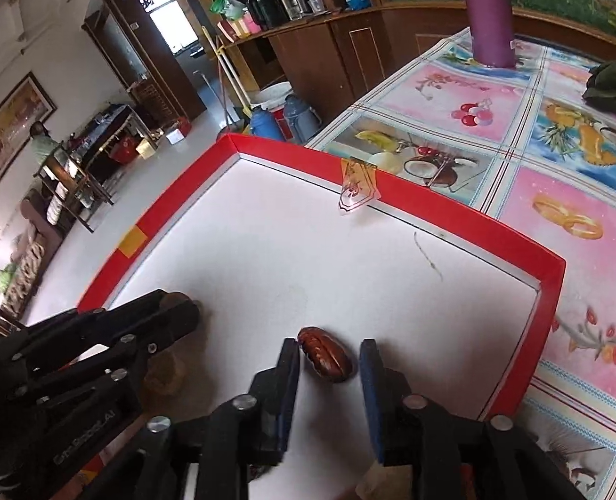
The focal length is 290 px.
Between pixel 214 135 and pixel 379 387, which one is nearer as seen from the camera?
pixel 379 387

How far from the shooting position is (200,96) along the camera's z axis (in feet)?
11.073

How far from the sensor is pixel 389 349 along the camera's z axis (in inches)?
4.88

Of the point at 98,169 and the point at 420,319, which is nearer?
the point at 420,319

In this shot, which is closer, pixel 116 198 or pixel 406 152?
pixel 406 152

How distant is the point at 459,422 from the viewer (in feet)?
0.205

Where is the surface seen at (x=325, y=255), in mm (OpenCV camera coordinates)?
(10, 3, 165)

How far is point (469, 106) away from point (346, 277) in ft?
0.705

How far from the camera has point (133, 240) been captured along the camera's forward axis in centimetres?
20.9

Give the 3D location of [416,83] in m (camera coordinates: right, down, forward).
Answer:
(0.113, -0.184, 0.261)

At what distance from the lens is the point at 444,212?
0.439 feet

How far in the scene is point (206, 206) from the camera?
0.752 ft

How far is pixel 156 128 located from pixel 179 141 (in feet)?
3.963

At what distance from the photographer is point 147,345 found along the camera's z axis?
0.116 metres

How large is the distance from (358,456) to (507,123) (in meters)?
0.269

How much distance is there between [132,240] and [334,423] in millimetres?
204

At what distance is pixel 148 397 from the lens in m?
0.139

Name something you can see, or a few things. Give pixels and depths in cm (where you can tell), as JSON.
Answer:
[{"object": "glossy red date", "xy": [324, 353], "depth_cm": 12.0}, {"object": "flowered tablecloth", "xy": [592, 218]}, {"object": "tray", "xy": [450, 222], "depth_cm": 13.4}]
